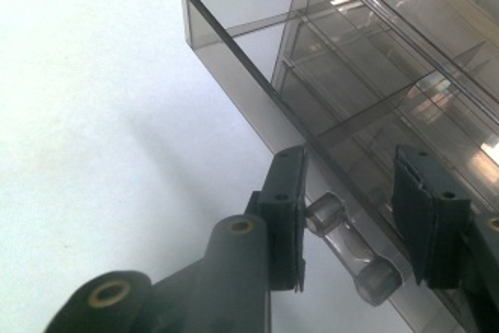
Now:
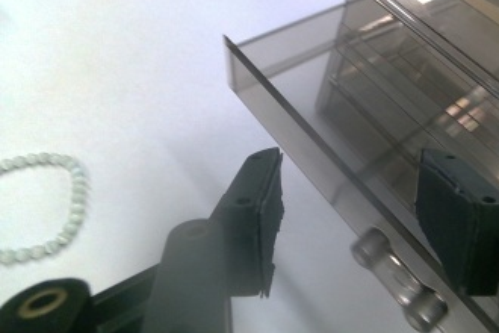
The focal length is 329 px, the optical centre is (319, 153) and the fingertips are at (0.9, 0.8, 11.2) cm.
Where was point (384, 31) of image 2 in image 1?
[341, 7]
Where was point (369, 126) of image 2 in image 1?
[328, 109]
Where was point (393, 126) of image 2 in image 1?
[353, 112]
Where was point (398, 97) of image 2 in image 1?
[360, 82]
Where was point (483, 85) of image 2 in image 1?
[448, 78]
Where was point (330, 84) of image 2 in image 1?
[284, 62]
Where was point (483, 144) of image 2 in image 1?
[444, 135]
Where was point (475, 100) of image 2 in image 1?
[439, 91]
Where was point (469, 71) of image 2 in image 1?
[436, 64]
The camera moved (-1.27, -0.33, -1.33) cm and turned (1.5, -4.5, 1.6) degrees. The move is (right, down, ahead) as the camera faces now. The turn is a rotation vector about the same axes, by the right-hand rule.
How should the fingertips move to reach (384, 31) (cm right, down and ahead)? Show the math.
In image 1: (341, 7)
Lens distortion: small
Without the rotation = (341, 7) rotated by (-1.5, 4.5, -1.6) degrees = (363, 15)
Parallax in x = 363 - 384 = -21 px
Pixels from centre = 363 - 319 = 44 px
Depth = (focal length × move right - pixels from centre × move ahead) / parallax = (329 × (-1.27) - 44 × (-1.33)) / (-21) = (-417.83 - (-58.52)) / (-21) = -359.31 / (-21) = 17.1 cm
Right of the camera = (x - centre x) × depth / focal length = (384 - 319) × 17.1 / 329 = 3.4 cm
Down from the camera = (y - centre y) × depth / focal length = (31 - 153) × 17.1 / 329 = -6.3 cm
Offset = (right, down, depth) - fingertips = (3.4, -6.3, 17.1) - (0.9, 0.8, 11.2) = (2.5, -7.1, 5.9) cm
Would closing now pinch that exact spot? no
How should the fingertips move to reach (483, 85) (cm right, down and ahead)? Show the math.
In image 1: (448, 78)
Lens distortion: small
Without the rotation = (448, 78) rotated by (-1.5, 4.5, -1.6) degrees = (476, 81)
Parallax in x = 476 - 483 = -7 px, too small to triangulate
Depth by eye ≈ 14.3 cm
Right of the camera = (x - centre x) × depth / focal length = (483 - 319) × 14.3 / 329 = 7.1 cm
Down from the camera = (y - centre y) × depth / focal length = (85 - 153) × 14.3 / 329 = -3.0 cm
Offset = (right, down, depth) - fingertips = (7.1, -3.0, 14.3) - (0.9, 0.8, 11.2) = (6.2, -3.8, 3.1) cm
Would closing now pinch that exact spot? no
